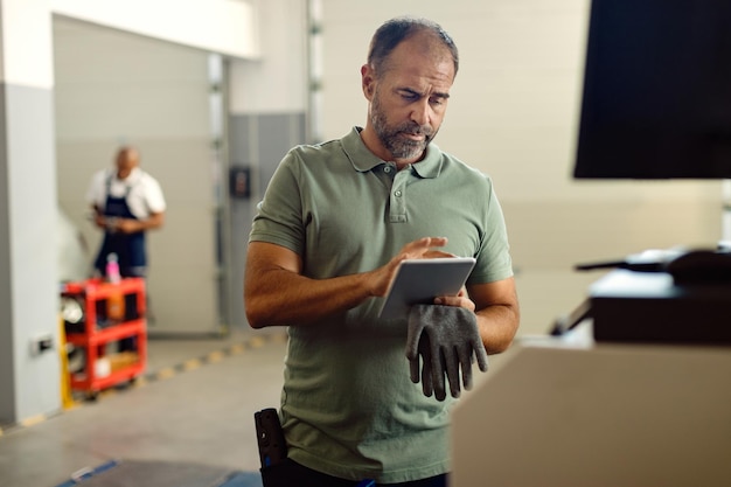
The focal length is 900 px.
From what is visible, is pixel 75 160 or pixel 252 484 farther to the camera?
pixel 75 160

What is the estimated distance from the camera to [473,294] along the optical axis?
194 cm

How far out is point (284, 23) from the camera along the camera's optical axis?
8250mm

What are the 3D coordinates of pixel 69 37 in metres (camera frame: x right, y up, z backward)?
(-2.83, 1.96, -8.61)

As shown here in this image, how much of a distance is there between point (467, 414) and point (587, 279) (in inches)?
268

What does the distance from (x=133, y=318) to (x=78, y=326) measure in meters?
0.59

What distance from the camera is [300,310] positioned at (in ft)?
5.57

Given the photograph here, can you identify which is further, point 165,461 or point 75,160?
point 75,160

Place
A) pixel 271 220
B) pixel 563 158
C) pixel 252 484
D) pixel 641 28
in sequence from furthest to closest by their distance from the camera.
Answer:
pixel 563 158, pixel 252 484, pixel 271 220, pixel 641 28

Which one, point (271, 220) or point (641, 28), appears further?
point (271, 220)

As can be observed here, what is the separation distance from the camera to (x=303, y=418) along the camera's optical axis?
184 cm

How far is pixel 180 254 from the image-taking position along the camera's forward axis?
336 inches

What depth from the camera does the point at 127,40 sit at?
850 cm

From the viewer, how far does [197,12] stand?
7.30m

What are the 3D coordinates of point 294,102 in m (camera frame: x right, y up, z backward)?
(-0.65, 1.30, -8.26)

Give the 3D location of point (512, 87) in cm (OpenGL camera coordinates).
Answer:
(123, 131, -754)

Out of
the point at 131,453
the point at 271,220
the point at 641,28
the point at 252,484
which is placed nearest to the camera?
the point at 641,28

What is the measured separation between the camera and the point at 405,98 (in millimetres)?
1831

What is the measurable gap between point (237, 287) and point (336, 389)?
6.75 m

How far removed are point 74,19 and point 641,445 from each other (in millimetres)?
5544

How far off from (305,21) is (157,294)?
291cm

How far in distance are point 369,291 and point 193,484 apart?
313cm

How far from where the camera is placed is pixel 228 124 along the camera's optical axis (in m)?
8.41
